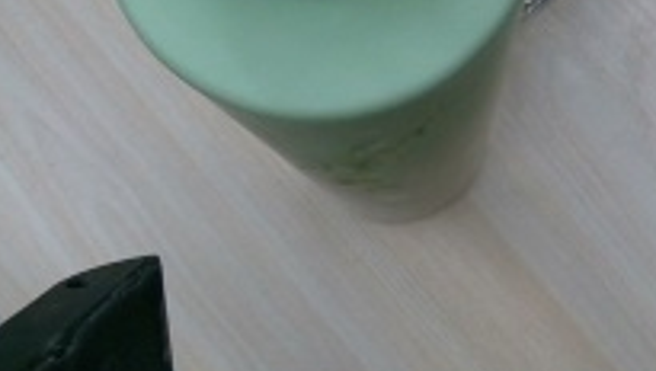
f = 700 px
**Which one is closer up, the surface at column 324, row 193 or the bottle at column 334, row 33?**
the bottle at column 334, row 33

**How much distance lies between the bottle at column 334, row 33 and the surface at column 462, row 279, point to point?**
19.0 centimeters

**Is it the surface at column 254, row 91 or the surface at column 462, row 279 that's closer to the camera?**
the surface at column 254, row 91

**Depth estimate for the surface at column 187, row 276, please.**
31.0 centimeters

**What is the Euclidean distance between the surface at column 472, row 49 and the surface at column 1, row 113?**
27.4 centimeters

